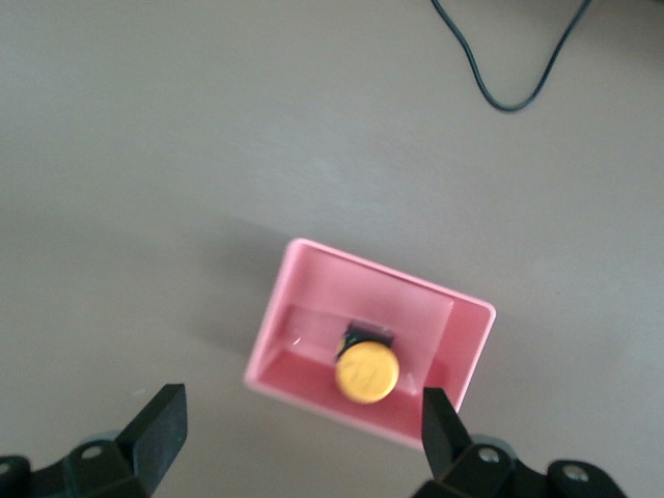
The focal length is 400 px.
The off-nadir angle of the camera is 5 deg.
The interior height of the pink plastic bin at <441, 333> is 2.6 inches.
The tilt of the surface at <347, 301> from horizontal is 1 deg.
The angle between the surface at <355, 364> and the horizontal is 5 deg.
